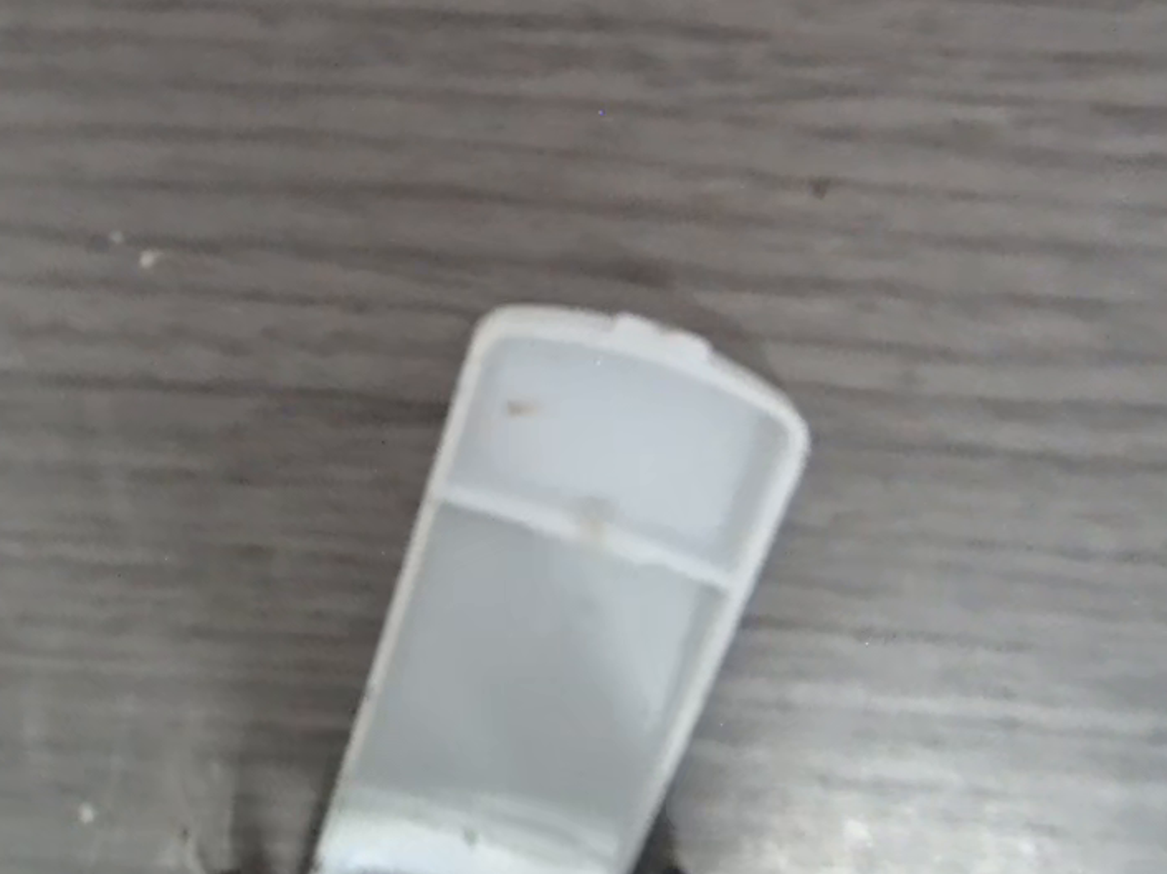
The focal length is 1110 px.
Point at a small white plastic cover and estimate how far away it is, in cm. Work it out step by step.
Location: (617, 460)
Endpoints: (377, 655), (681, 753)
Span in pixels = √((681 - 377)² + (753 - 655)²) = 319 px
Physical span ≈ 2.5 cm
Distance from the camera = focal length · physical span / span in pixels = 1110 · 2.5 / 319 = 8.7 cm
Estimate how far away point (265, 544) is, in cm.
8.9
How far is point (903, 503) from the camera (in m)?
0.09
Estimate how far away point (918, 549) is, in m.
0.09
